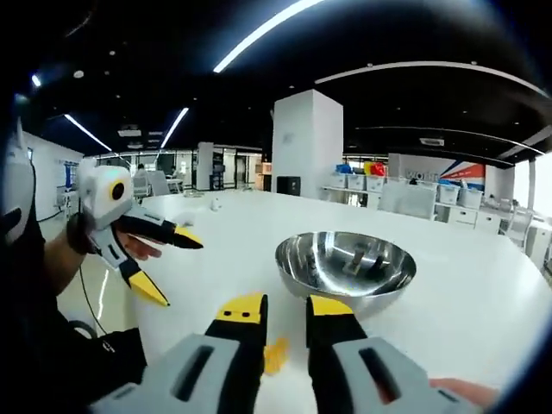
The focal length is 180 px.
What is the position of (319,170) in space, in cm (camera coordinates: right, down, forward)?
(58.7, -62.4, 298.2)

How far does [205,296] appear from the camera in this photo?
0.836 ft

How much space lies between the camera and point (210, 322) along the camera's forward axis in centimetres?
20.0

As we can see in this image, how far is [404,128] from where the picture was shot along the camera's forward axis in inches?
154.28

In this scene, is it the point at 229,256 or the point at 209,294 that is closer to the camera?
the point at 209,294

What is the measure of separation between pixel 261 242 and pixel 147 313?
14.56 inches

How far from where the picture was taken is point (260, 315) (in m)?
0.07

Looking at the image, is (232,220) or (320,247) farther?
(232,220)

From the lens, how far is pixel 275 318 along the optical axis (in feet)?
0.73

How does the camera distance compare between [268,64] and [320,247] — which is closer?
[320,247]

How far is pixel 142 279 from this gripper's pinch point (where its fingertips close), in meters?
0.17

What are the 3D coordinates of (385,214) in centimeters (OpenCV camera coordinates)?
(57.9, 4.0, 92.6)

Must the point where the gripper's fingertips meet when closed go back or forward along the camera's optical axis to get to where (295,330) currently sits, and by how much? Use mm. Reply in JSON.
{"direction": "forward", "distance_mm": 73}

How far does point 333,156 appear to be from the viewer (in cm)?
322.1

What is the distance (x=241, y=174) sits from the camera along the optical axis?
19.081 feet

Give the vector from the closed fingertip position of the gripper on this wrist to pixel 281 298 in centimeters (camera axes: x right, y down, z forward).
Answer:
(-1.6, 9.5, 14.4)

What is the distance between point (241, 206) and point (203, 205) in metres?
0.23

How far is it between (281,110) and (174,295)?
3.71m

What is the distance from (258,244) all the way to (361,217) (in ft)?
1.85

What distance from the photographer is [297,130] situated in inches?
119.58

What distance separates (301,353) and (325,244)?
188mm

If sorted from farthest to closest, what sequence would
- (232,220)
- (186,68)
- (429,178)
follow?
(429,178) > (186,68) > (232,220)

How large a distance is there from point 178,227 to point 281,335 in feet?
0.71

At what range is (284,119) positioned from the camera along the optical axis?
10.673ft

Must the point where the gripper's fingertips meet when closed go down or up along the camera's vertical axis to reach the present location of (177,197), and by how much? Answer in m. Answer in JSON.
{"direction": "up", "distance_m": 0.140}

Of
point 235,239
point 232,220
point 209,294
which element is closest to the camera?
point 209,294

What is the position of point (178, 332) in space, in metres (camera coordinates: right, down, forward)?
(-0.139, 0.164, 0.164)
